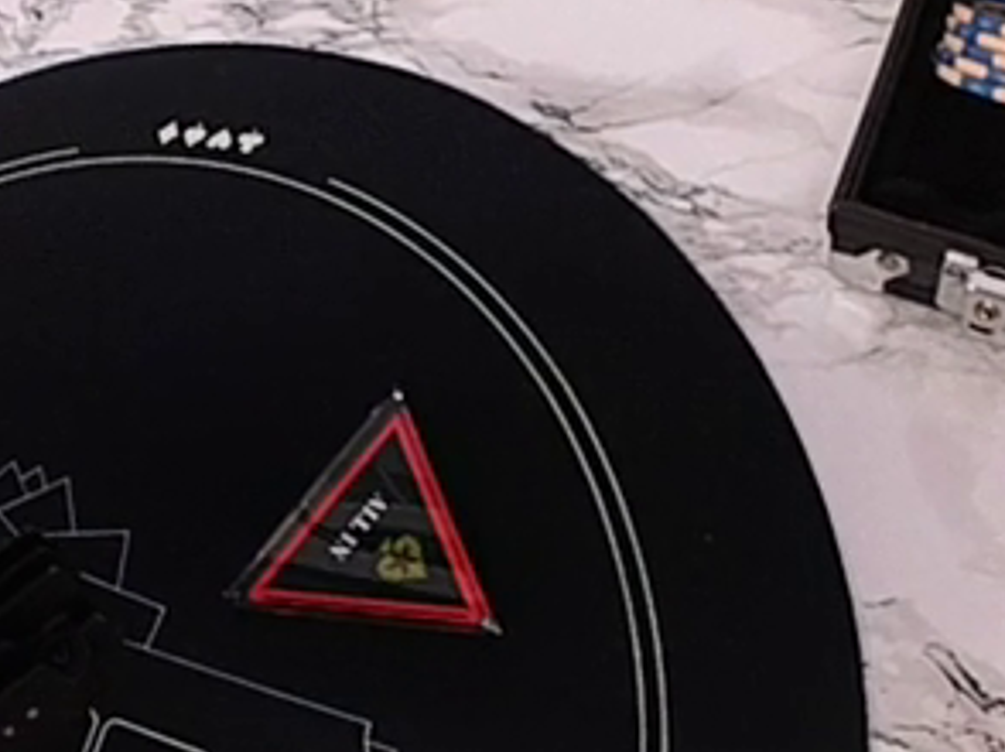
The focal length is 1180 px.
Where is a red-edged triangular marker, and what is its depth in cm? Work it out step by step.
Pixel: (367, 548)
Edges: (234, 598), (450, 511)
Span in the image = √((450 − 234)² + (598 − 511)²) = 233 px
Actual span ≈ 5.9 cm
Distance = focal length × actual span / span in the image = 1180 × 5.9 / 233 = 29.9 cm
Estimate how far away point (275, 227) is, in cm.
34.1
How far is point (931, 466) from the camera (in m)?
0.28
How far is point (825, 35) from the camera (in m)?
0.34
